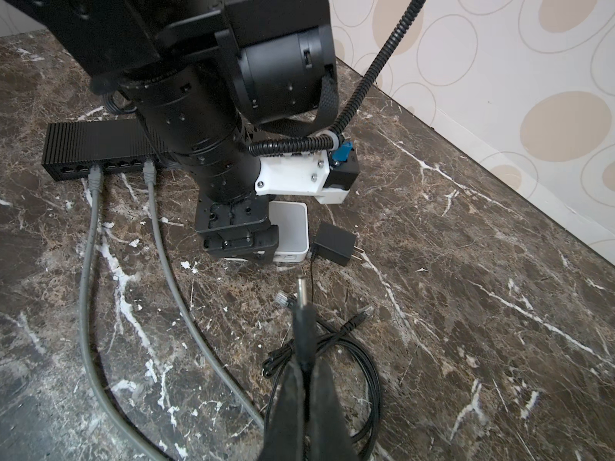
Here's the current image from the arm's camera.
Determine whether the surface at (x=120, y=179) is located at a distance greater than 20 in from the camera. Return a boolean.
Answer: false
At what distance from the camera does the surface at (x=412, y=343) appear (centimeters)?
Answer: 29.8 cm
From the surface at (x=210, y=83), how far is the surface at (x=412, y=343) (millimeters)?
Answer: 307 mm
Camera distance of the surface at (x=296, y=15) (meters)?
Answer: 0.124 m
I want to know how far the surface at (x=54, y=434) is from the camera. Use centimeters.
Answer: 21.1 cm
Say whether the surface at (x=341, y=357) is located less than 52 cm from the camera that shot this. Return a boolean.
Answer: true
